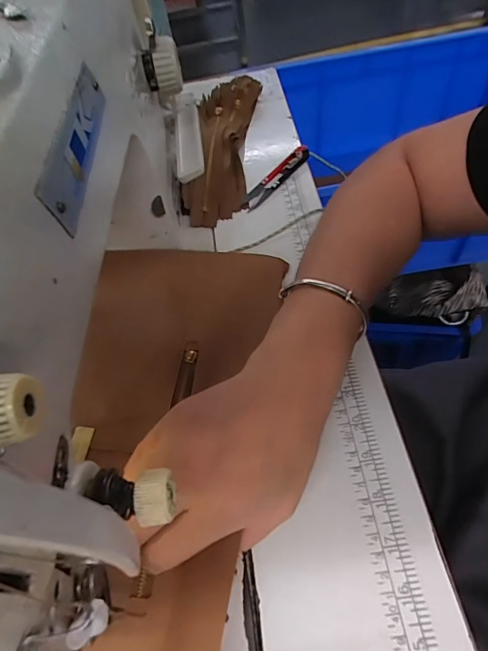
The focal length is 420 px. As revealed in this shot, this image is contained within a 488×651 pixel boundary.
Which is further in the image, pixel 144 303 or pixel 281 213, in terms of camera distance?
pixel 281 213

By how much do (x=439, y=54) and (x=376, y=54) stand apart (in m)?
0.107

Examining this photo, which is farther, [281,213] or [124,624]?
[281,213]

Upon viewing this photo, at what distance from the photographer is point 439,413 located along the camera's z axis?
1.491 feet

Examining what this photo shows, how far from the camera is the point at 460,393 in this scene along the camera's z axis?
465 mm

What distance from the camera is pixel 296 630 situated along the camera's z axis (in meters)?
0.231

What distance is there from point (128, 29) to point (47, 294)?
25.8 centimetres

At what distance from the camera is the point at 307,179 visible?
0.433m

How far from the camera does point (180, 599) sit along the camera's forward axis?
22.7 cm

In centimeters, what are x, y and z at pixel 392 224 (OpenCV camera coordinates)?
(10.5, -7.2, 29.4)

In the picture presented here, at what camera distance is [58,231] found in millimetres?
157

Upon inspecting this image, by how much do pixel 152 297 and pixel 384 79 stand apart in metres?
0.642

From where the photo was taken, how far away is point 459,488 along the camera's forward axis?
390 millimetres

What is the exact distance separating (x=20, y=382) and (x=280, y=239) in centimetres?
32.3

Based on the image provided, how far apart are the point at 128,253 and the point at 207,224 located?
9.6 centimetres

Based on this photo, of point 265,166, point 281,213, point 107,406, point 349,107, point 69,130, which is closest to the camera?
point 69,130

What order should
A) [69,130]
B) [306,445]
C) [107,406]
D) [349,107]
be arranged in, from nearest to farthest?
[69,130], [306,445], [107,406], [349,107]

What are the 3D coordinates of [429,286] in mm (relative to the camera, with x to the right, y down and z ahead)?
(346, -73, 774)

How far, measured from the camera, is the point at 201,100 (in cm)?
51.6

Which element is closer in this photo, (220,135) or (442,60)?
(220,135)

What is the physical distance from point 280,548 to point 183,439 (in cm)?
10.3

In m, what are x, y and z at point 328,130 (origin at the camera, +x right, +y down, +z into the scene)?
(0.173, -0.400, 0.854)

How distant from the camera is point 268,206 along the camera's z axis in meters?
0.413
